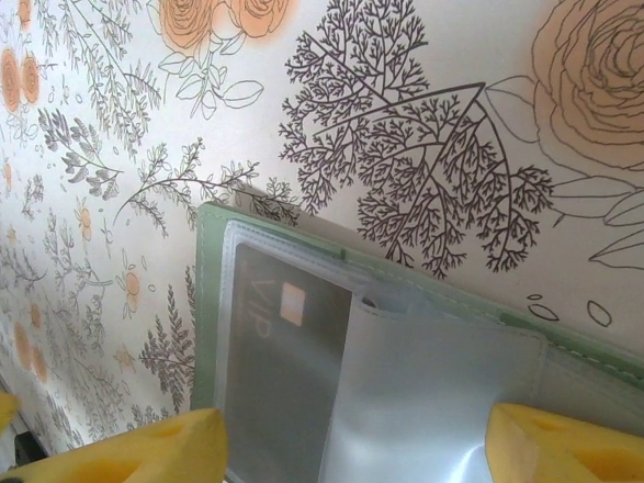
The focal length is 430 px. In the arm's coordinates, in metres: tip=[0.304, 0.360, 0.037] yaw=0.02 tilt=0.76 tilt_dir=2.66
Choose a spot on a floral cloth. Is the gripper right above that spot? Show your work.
Floral cloth: pixel (501, 148)
Where the gripper would land: (368, 420)
Offset right in the image ≈ 0.022 m
Offset up in the image ≈ 0.060 m
Image right, in the arm's axes = (cos(yaw), sin(yaw)) = (cos(0.02), sin(0.02)) = (1.000, 0.020)
Image up, in the arm's axes = (-sin(yaw), cos(yaw)) = (-0.020, 1.000)
Move = offset right · image right + offset up · image up = 0.022 · (1.000, 0.020) + 0.060 · (-0.020, 1.000) = (0.021, 0.060) m
Target = tip + move = (0.304, 0.360) + (0.021, 0.060) = (0.325, 0.420) m
Distance to move = √(0.021² + 0.060²) = 0.064 m
Lined up (within 0.02 m)? 0.064 ≥ 0.02, so no
